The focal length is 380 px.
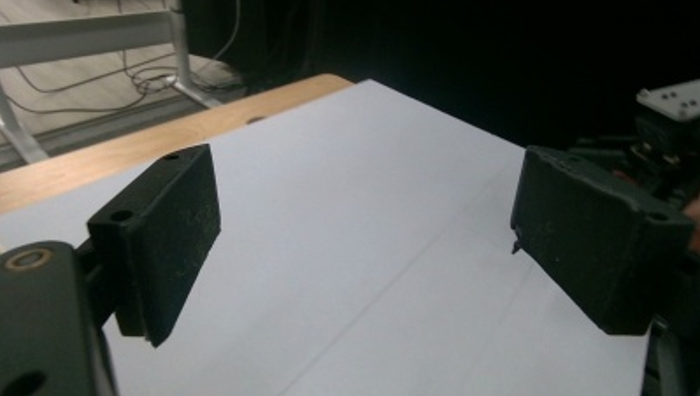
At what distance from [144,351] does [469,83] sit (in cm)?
128.9

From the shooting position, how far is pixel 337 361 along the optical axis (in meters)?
0.278

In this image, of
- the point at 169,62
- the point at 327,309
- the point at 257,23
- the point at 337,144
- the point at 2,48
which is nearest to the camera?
the point at 327,309

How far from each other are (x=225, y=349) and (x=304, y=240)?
0.421ft

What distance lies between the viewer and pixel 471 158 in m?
0.557

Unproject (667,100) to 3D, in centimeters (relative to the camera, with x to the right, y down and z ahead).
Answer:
(28.0, -8.6, 33.9)

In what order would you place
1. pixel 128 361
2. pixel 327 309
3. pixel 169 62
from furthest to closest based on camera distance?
pixel 169 62 > pixel 327 309 > pixel 128 361

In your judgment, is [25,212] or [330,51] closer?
[25,212]

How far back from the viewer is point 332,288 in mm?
330

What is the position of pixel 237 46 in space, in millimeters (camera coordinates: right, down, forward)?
(-588, -795, 1977)

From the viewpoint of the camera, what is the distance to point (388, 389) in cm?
26.7

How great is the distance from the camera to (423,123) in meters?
0.625

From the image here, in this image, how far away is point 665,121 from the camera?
1.110 ft

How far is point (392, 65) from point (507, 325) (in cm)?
136.3

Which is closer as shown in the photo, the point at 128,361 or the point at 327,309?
the point at 128,361

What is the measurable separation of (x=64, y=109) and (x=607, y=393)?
2.188m

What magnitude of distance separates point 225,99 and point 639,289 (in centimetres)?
215.6

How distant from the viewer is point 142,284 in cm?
6.9

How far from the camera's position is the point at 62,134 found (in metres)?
1.592

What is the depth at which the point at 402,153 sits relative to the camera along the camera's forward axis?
534 millimetres

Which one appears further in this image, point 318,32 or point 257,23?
point 257,23

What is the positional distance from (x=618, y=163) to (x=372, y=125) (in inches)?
12.70

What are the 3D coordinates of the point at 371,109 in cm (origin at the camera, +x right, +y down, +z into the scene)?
(3.5, -14.7, 63.3)
